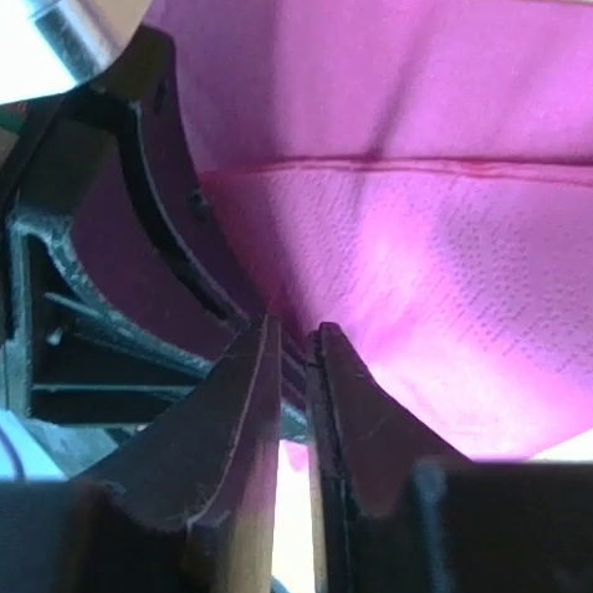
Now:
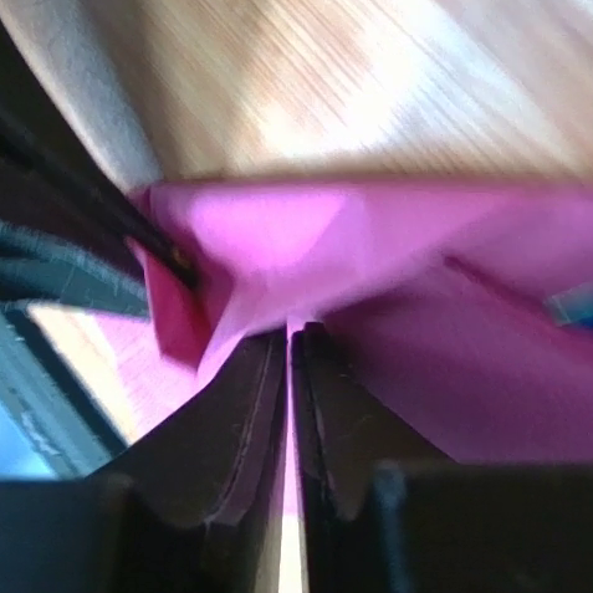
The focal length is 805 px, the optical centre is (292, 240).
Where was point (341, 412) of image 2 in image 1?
on the gripper
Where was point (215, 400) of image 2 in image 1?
on the gripper
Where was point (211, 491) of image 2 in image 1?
on the gripper
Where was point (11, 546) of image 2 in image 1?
on the gripper
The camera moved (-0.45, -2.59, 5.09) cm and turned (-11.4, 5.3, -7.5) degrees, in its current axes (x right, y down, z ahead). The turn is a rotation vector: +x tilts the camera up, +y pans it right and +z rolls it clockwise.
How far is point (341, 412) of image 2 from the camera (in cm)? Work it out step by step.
Match in image 1: it moves with the camera, so can't triangulate
Depth ≈ 9.8 cm
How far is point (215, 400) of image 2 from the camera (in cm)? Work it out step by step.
Match in image 1: it moves with the camera, so can't triangulate
Depth ≈ 10.1 cm
